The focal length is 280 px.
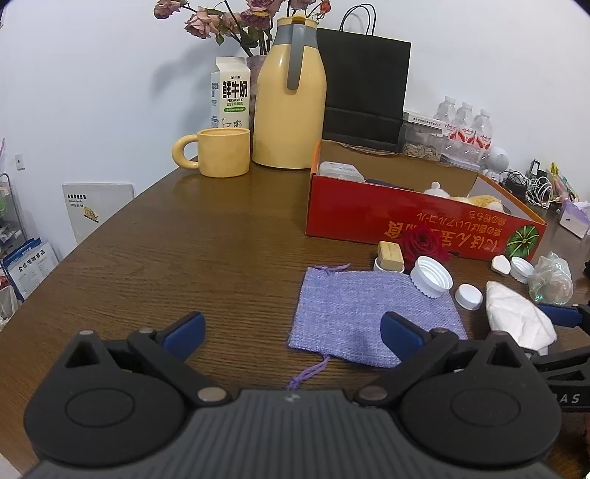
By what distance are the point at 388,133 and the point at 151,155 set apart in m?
0.719

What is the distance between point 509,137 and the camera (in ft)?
2.054

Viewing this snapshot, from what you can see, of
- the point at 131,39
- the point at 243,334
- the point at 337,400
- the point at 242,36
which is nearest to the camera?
the point at 337,400

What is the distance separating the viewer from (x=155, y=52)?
0.602 metres

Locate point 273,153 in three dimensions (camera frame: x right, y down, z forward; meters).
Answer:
(-0.038, -0.175, 0.501)

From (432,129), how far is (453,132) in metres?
0.144

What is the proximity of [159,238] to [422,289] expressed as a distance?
10.61 inches

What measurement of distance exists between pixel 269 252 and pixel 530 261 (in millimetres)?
356

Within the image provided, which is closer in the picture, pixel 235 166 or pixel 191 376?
pixel 191 376

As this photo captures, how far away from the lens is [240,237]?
0.964 feet

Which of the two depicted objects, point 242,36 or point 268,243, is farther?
point 242,36

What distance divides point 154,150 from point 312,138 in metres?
0.567

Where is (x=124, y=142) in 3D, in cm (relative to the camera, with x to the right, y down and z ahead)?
(-57.6, -35.2, 76.1)

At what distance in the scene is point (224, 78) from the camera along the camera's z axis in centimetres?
49.5

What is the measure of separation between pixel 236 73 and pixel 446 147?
1.867 feet

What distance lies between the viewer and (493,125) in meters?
0.620

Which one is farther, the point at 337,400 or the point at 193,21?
the point at 193,21

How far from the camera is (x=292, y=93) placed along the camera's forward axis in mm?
437

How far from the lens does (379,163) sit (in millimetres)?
462

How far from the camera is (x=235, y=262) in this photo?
254 mm

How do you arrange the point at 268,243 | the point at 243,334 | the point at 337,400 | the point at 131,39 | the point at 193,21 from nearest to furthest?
the point at 337,400 → the point at 243,334 → the point at 268,243 → the point at 193,21 → the point at 131,39

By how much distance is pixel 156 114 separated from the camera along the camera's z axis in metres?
0.710

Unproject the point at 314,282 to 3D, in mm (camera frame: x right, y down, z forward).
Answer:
(17, 30, 226)
